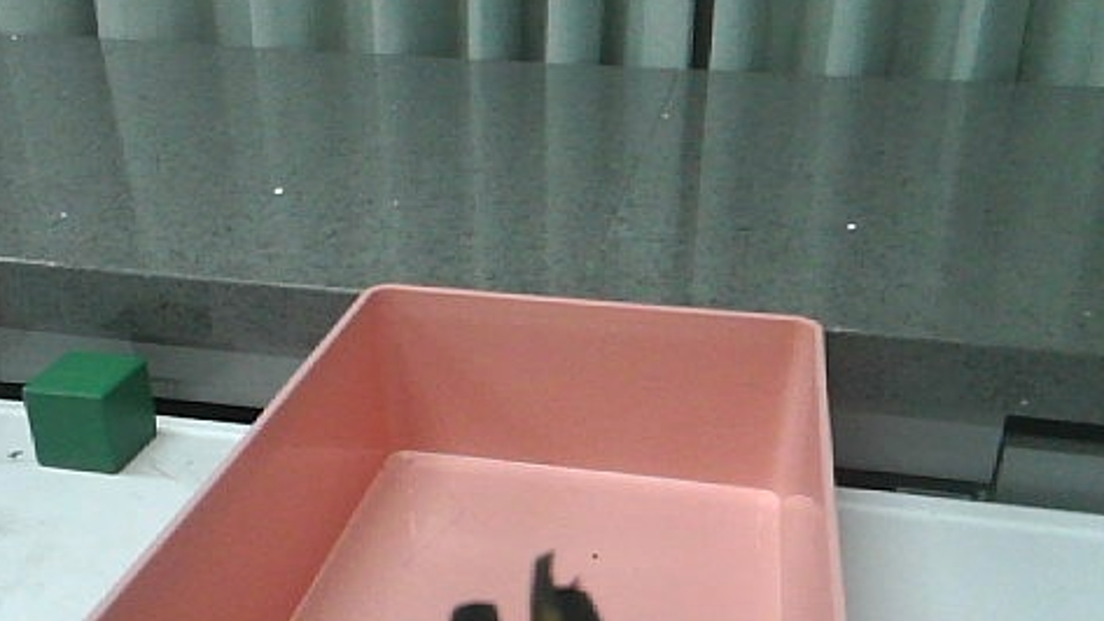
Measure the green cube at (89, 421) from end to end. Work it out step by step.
Physical size: about 6.7 cm
Opposite edges: (89, 353), (89, 470)
Apparent size = 470 - 353 = 117 px
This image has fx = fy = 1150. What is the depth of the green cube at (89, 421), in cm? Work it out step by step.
Depth = focal length * physical size / apparent size = 1150 * 6.7 / 117 = 65.9 cm
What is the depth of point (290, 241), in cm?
70.2
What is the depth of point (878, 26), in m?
1.12
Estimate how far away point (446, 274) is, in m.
0.66
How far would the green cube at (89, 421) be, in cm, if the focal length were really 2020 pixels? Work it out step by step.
Depth = focal length * physical size / apparent size = 2020 * 6.7 / 117 = 115.7 cm
